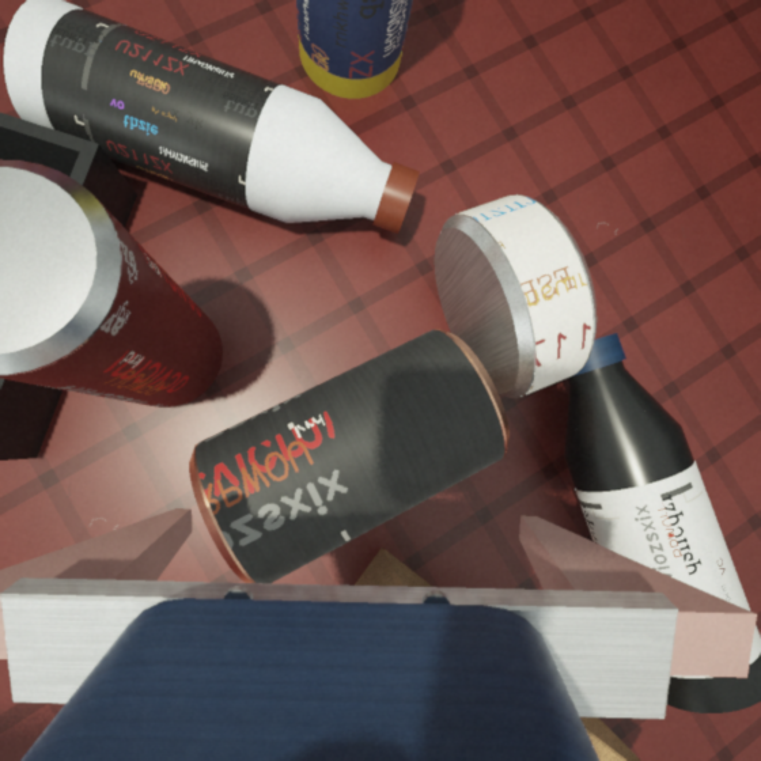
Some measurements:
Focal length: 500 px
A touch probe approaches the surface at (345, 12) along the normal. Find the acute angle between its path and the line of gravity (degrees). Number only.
90

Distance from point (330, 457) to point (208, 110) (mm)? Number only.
151

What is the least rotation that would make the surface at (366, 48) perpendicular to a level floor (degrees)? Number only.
0

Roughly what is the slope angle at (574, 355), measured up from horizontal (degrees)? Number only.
53

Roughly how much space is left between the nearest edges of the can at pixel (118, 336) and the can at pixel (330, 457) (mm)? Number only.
23

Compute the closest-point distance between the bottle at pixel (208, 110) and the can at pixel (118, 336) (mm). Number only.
49

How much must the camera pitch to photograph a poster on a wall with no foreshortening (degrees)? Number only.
81

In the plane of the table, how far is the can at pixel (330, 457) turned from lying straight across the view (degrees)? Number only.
27

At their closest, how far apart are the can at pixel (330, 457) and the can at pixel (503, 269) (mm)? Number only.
10

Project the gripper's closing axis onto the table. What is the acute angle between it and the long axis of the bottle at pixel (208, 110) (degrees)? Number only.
17

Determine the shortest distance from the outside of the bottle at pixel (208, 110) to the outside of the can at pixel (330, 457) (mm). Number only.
51

